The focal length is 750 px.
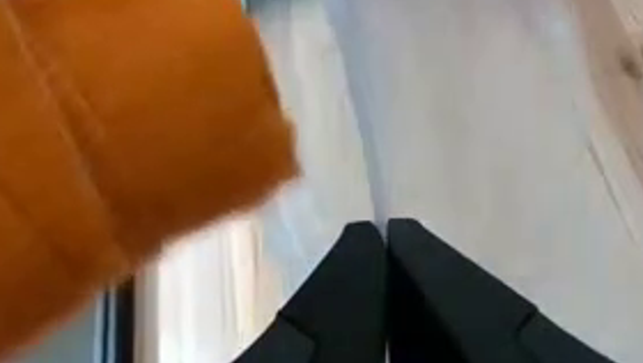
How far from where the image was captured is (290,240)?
20.82 inches

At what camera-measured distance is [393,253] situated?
9.2 centimetres

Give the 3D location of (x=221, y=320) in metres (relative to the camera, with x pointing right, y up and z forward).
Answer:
(-0.072, -0.098, 0.540)

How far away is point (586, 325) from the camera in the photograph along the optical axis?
15.40 inches

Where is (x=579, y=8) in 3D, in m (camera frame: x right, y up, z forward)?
(0.165, 0.111, 0.467)

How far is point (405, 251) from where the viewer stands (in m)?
0.092

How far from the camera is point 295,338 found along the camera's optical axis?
0.228 feet

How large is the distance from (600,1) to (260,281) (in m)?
0.294

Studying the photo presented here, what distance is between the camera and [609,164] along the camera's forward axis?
0.417 meters

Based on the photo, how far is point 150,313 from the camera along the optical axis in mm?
585

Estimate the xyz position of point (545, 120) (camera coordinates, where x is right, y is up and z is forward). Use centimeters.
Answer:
(13.3, 3.7, 44.1)

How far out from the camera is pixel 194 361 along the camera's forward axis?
0.540 metres

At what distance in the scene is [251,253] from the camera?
1.800 feet
